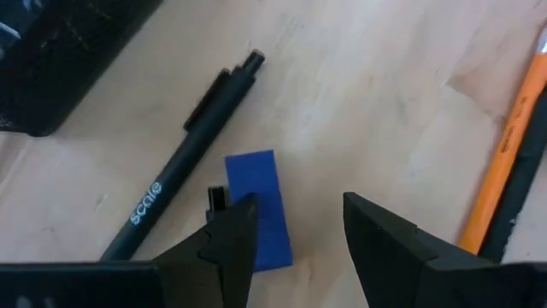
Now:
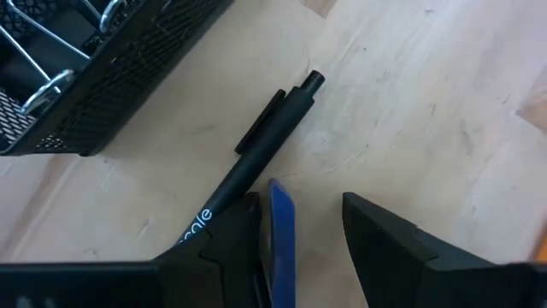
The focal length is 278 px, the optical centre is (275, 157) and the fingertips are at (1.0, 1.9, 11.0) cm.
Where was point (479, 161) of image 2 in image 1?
[415, 129]
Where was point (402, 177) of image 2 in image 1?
[344, 146]
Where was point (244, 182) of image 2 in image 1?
[192, 154]
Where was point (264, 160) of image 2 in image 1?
[212, 134]
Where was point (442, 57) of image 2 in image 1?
[374, 35]
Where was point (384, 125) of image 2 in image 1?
[325, 98]
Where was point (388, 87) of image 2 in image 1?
[327, 62]
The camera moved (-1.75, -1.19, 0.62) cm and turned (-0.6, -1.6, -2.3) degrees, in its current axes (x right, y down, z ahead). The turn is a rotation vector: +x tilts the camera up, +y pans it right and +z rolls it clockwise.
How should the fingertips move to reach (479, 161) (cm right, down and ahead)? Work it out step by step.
Same point in image 1: (415, 129)
Lens distortion: small
Corrected for the turn = (415, 129) rotated by (0.6, 1.6, 2.3) degrees = (426, 132)
Disparity in x = 426 - 479 = -53 px
Pixels from centre = 426 - 275 = 151 px
Depth = (focal length * move right - pixels from centre * move ahead) / disparity = (278 * (-1.75) - 151 * 0.62) / (-53) = (-486.5 - 93.62) / (-53) = -580.12 / (-53) = 10.9 cm
Right of the camera = (x - centre x) * depth / focal length = (479 - 275) * 10.9 / 278 = 8.0 cm
Down from the camera = (y - centre y) * depth / focal length = (161 - 157) * 10.9 / 278 = 0.2 cm
From the fingertips = (right, down, depth) - fingertips = (8.0, 0.2, 10.9) - (1.0, 1.9, 11.0) = (7.0, -1.7, -0.1) cm
Would the fingertips close on that exact spot? no
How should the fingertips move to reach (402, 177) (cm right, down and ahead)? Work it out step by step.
Same point in image 1: (344, 146)
Lens distortion: small
Corrected for the turn = (344, 146) rotated by (0.6, 1.6, 2.3) degrees = (353, 146)
Disparity in x = 353 - 402 = -49 px
Pixels from centre = 353 - 275 = 78 px
Depth = (focal length * move right - pixels from centre * move ahead) / disparity = (278 * (-1.75) - 78 * 0.62) / (-49) = (-486.5 - 48.36) / (-49) = -534.86 / (-49) = 10.9 cm
Right of the camera = (x - centre x) * depth / focal length = (402 - 275) * 10.9 / 278 = 5.0 cm
Down from the camera = (y - centre y) * depth / focal length = (177 - 157) * 10.9 / 278 = 0.8 cm
From the fingertips = (right, down, depth) - fingertips = (5.0, 0.8, 10.9) - (1.0, 1.9, 11.0) = (4.0, -1.1, -0.1) cm
Would the fingertips close on that exact spot? maybe
